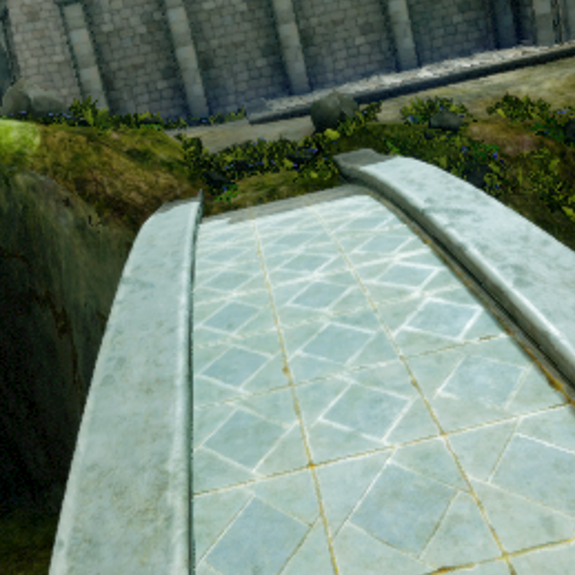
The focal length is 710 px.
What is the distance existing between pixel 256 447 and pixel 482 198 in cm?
373

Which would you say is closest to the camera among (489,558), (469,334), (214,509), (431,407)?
(489,558)

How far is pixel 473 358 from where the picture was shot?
5307 mm

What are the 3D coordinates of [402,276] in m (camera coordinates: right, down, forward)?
(1.07, -0.15, 6.71)

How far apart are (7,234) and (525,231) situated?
27.2 feet

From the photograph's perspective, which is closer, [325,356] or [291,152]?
[325,356]

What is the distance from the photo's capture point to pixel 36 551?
36.6 ft

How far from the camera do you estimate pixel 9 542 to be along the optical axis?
37.1ft

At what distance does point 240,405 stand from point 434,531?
5.81 feet

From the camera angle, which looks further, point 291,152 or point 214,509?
point 291,152

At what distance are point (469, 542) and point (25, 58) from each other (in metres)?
20.9

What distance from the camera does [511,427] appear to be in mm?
4607

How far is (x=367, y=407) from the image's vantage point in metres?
5.05

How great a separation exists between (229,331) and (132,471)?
216 centimetres

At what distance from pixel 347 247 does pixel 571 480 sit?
392 cm

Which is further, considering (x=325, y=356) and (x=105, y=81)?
(x=105, y=81)

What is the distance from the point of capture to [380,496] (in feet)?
14.2

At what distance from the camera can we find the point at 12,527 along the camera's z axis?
1154 cm

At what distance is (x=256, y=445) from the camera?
4.92m

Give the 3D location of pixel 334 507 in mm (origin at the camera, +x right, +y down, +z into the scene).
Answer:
(259, 1224, 4328)

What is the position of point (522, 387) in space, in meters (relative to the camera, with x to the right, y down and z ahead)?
(1.55, 0.62, 4.91)

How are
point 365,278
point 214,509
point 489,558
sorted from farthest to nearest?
point 365,278 → point 214,509 → point 489,558

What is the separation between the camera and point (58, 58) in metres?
20.9
